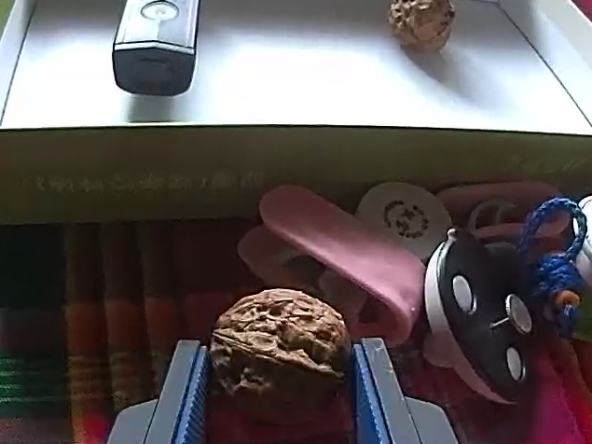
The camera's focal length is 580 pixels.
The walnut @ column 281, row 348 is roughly 0.028m across.
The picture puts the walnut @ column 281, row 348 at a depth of 0.112m.
